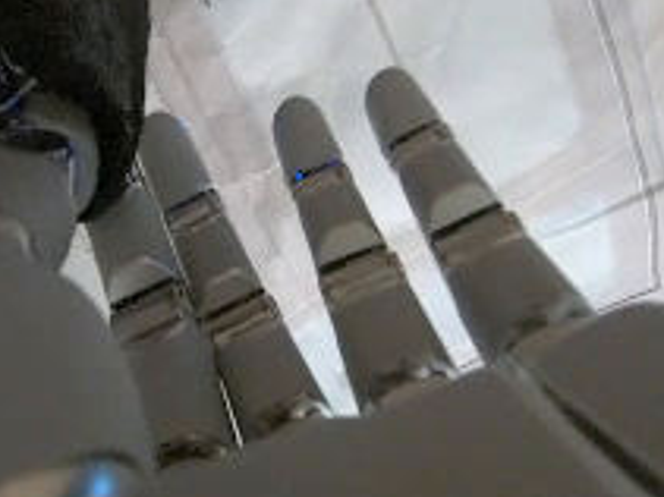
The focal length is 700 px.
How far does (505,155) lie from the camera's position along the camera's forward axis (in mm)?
411

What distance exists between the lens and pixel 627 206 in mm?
452

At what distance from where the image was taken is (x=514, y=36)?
38.5 cm

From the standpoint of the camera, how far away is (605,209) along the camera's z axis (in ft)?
1.474

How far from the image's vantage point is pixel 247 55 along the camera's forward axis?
1.168 feet

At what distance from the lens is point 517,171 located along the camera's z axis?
0.418 meters

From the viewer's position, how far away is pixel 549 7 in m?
0.384

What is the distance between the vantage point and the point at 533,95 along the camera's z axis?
1.319ft

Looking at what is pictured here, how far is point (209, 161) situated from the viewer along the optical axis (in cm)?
37.3
